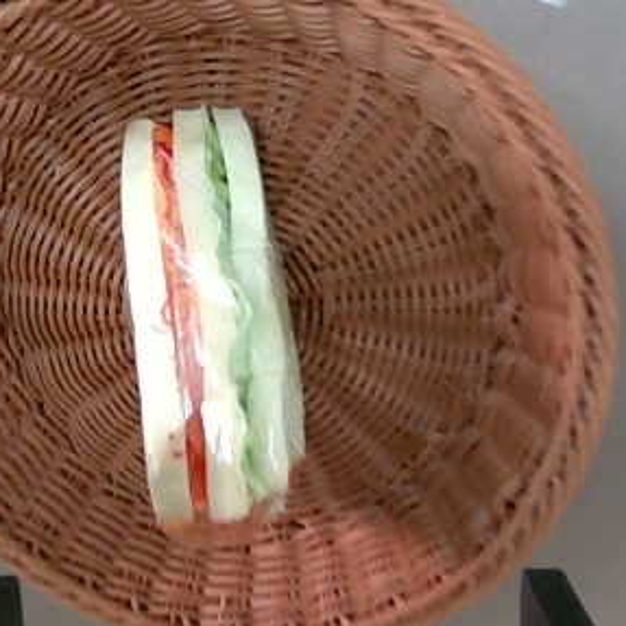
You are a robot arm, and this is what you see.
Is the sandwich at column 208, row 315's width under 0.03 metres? nope
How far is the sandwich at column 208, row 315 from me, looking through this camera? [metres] 0.283 metres
